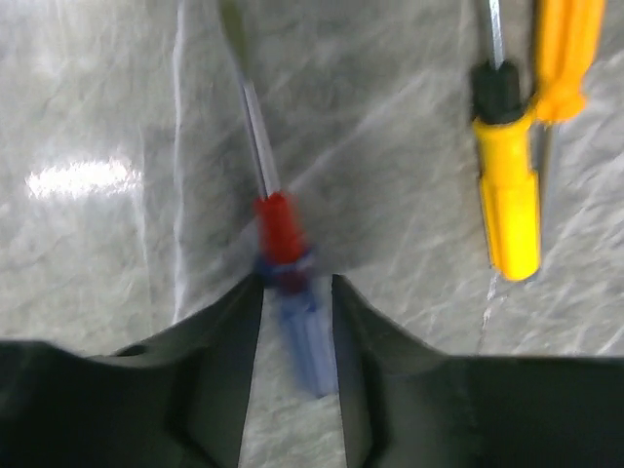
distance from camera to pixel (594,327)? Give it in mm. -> 239 mm
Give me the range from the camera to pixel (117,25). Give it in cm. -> 9.9 cm
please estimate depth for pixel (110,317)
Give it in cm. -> 14.4 cm
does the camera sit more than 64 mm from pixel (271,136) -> yes
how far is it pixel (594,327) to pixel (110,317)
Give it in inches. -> 10.8 in
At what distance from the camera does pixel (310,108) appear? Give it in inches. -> 4.8 in
